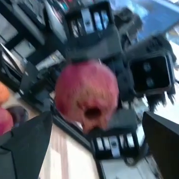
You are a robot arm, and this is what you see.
In the wrist camera image, the vertical offset of the held red fruit at pixel (86, 97) from the gripper's pointing line is 0.7 inches up.
The sideways correction needed to align the end effector with the held red fruit at pixel (86, 97) is 0.3 inches to the left.
